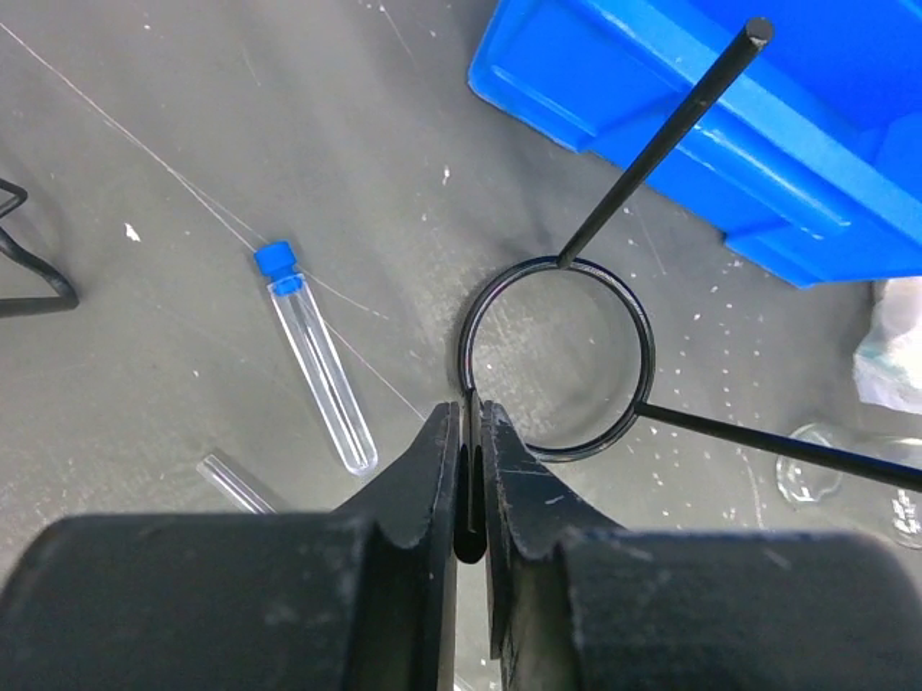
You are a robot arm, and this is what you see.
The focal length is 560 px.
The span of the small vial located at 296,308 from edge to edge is 0.013 m.
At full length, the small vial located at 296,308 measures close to 0.090 m.
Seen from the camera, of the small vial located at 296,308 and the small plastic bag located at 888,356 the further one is the small plastic bag.
